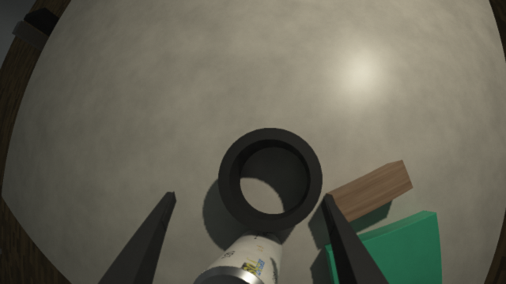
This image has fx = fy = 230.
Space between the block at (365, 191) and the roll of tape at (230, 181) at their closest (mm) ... 12 mm
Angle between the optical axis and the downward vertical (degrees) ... 14 deg
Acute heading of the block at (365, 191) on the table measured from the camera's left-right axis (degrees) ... 22 deg
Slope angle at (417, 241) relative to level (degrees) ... 0 deg
